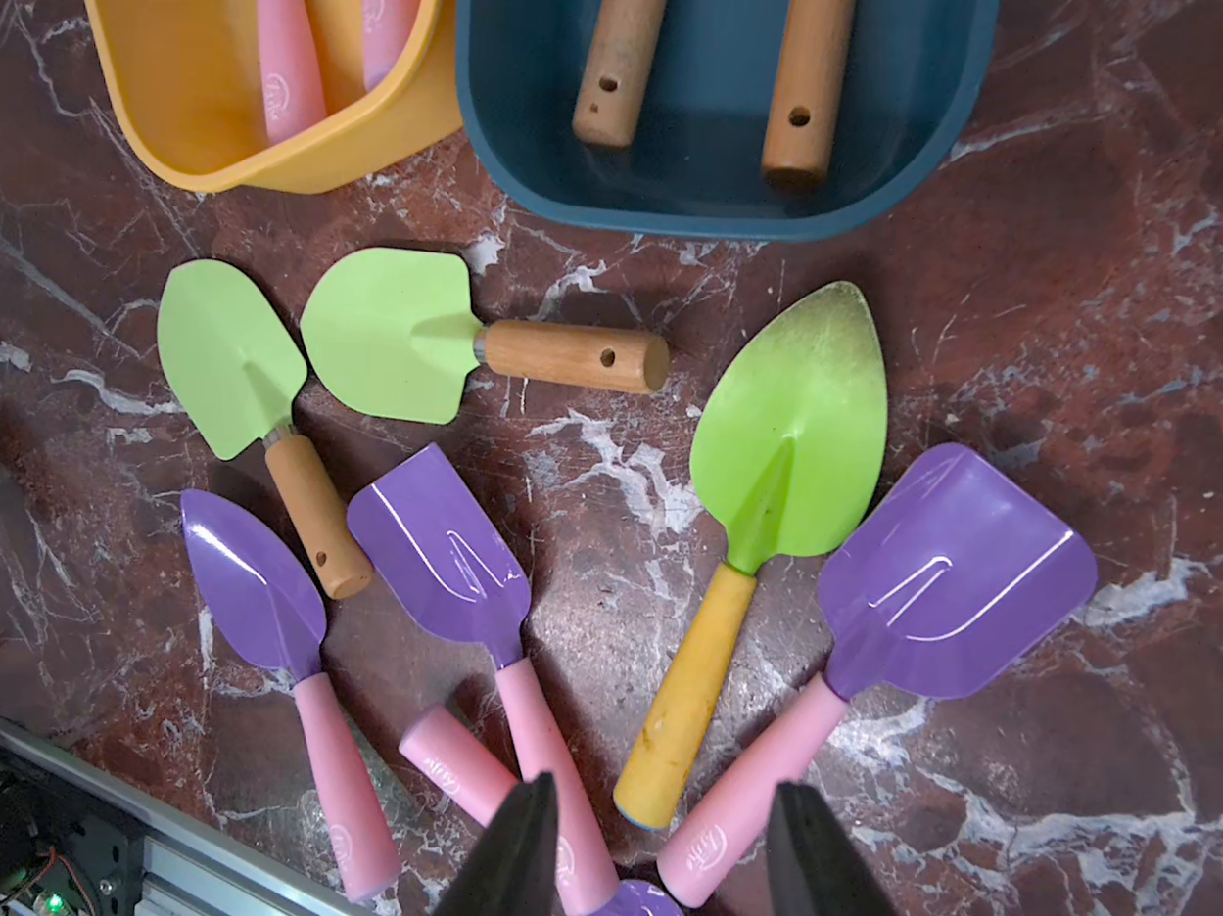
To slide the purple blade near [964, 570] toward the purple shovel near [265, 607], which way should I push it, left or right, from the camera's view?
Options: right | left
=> left
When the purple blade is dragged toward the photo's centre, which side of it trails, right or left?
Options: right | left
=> right
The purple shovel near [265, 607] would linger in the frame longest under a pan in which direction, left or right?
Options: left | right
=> left
